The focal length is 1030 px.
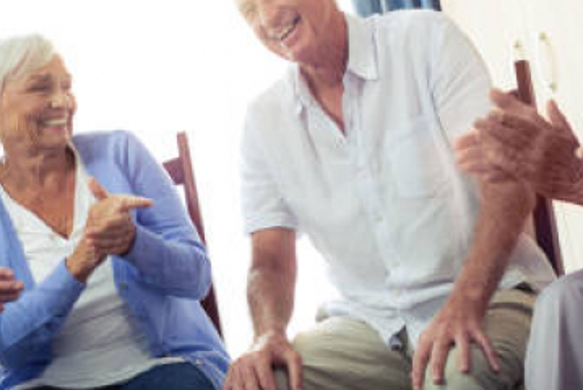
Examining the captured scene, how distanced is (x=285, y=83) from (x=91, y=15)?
1.65 meters

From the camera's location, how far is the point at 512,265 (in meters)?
1.86

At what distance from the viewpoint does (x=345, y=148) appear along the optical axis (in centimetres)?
194

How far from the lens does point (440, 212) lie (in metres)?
1.86

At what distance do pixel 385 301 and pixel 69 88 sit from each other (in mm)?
815

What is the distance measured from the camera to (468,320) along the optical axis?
1636 millimetres

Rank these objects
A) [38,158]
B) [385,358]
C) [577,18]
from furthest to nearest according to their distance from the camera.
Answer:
[577,18]
[38,158]
[385,358]

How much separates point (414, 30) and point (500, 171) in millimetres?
481

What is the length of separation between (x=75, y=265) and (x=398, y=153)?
24.4 inches

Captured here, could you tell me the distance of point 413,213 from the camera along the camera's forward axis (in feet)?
6.14

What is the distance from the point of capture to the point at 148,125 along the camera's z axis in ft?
11.7

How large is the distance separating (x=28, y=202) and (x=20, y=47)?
32 centimetres

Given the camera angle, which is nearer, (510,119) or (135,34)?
(510,119)

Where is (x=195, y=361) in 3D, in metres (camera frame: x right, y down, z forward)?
(-0.18, 0.32, 2.03)

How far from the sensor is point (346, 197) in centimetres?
194

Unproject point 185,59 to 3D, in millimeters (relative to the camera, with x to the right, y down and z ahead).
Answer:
(-372, -479, 3622)

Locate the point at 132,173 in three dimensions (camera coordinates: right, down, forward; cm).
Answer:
(-33, -5, 216)

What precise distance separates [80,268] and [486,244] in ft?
2.37

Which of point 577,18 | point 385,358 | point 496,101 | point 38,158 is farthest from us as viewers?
point 577,18

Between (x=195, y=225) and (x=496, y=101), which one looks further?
(x=195, y=225)

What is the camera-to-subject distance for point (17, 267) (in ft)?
6.80

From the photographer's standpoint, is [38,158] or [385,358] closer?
[385,358]

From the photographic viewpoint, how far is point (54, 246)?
2091 mm
